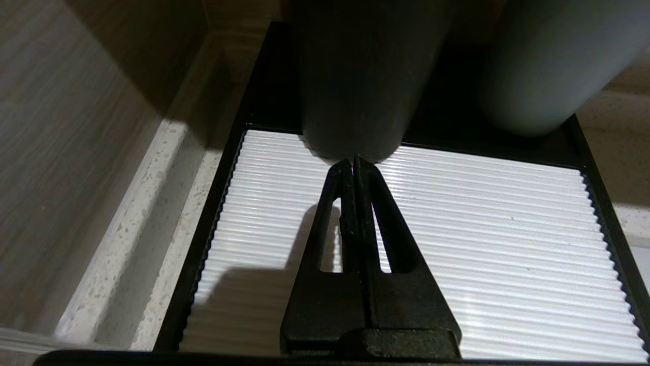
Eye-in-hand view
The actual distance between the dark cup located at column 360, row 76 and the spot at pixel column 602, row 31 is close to 11.1 centimeters.
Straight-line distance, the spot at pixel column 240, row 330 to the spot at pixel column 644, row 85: 34.4 centimeters.
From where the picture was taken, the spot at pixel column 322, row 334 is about 6.9 centimeters away.
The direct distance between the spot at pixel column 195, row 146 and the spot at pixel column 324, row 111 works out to 13.0 centimeters.
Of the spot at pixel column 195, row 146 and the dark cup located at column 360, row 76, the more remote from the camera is the spot at pixel column 195, row 146.
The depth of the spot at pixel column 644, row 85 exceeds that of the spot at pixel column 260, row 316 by 12.1 centimeters.
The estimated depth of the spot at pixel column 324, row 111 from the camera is 15.2 centimeters.
